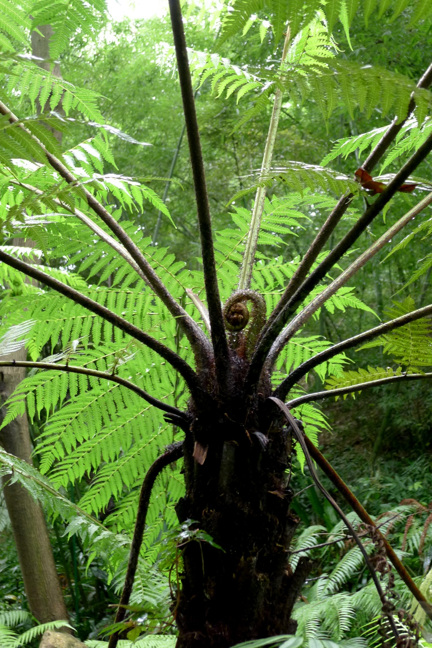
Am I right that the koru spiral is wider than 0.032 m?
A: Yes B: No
A: Yes

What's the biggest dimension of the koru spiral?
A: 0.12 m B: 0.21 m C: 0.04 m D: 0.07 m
A: 0.12 m

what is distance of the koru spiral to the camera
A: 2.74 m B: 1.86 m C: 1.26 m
C: 1.26 m

